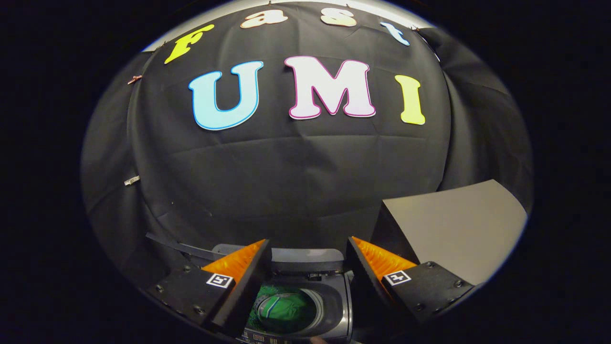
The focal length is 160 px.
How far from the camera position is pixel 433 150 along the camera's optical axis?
633 millimetres

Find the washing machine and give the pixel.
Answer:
(329, 306)

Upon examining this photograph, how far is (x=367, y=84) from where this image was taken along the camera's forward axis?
1.628ft

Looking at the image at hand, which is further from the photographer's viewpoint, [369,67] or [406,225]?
[369,67]

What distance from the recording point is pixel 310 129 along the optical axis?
548 millimetres

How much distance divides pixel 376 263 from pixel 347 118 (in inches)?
22.55

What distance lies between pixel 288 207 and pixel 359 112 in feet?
1.77

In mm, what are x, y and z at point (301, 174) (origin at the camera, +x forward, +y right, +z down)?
(610, -30, -20)

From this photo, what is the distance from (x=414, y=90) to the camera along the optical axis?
508mm

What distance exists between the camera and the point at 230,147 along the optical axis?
1.756 feet

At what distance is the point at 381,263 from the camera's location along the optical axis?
91 millimetres

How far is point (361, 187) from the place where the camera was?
26.05 inches

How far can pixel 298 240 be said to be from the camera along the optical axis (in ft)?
2.45

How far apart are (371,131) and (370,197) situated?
33.8 centimetres

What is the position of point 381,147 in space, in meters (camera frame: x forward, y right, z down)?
(0.602, 0.305, -0.151)

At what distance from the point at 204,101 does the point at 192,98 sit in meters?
0.08

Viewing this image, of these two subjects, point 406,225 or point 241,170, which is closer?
point 406,225

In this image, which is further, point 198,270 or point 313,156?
point 313,156
